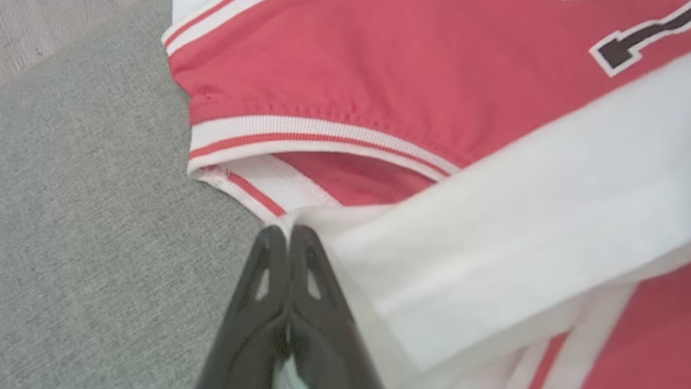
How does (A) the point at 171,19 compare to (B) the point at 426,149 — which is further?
(A) the point at 171,19

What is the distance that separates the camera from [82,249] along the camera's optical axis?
16.1 cm

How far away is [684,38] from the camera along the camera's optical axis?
167mm

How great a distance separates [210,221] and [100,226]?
0.045 meters

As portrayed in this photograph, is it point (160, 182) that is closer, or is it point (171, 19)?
point (160, 182)

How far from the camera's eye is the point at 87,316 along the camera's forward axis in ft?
0.492

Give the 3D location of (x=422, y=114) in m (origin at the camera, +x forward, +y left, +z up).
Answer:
(0.165, -0.026, 0.028)

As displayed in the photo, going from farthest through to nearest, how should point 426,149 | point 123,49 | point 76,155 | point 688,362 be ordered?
point 123,49
point 76,155
point 426,149
point 688,362

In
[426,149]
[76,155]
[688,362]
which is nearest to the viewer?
[688,362]

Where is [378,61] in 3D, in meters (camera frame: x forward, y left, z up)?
(0.176, -0.012, 0.050)

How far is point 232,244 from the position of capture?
0.510 ft

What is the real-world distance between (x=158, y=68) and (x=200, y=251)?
93 millimetres

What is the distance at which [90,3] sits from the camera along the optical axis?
0.717 m

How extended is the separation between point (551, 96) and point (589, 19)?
3.5cm

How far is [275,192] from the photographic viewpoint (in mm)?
161

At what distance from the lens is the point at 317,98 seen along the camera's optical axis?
0.550 feet

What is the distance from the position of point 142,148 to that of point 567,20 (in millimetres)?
167

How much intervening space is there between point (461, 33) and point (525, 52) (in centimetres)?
2.3

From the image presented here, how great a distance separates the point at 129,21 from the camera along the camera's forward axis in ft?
0.711

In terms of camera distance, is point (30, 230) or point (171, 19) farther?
point (171, 19)

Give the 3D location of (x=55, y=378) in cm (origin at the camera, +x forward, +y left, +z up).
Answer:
(14.2, 9.8, -6.2)

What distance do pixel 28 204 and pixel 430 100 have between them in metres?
0.163

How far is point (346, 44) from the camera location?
179mm
